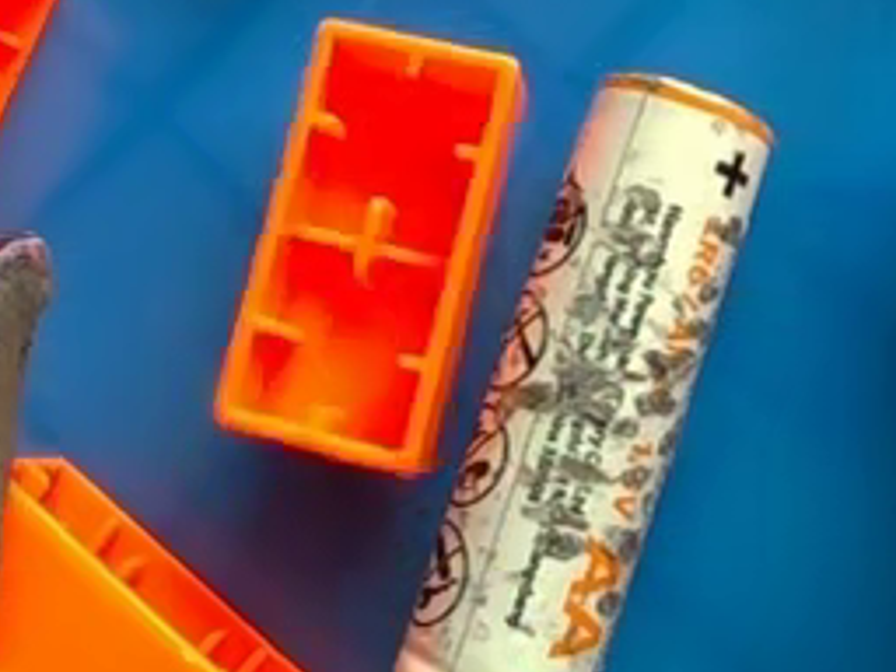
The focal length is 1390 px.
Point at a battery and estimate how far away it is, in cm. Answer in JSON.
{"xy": [593, 404], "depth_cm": 9.4}
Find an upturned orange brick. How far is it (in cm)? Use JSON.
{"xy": [369, 246], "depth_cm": 10.5}
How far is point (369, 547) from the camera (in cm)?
10.8
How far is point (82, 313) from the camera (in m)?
0.12
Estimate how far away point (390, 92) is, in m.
0.11
